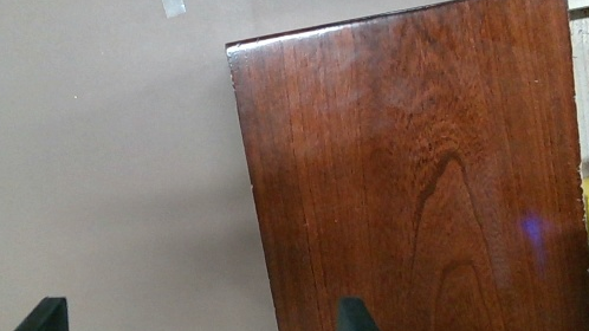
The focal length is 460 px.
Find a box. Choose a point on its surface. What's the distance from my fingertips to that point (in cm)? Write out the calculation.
Where the fingertips would meet: pixel (202, 315), depth ~ 16.4 cm
Box: pixel (416, 196), depth ~ 35.9 cm
Ahead = object depth - fingertip depth = 35.9 - 16.4 = 19.5 cm
Right of the fingertips ~ 15.7 cm
Down from the fingertips ~ -1.9 cm
Distance = sqrt(ahead**2 + right**2 + down**2) = sqrt(19.5**2 + 15.7**2 + (-1.9)**2) = 25.1 cm
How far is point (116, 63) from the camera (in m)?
0.560
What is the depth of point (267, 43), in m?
0.347
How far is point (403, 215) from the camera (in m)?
0.362
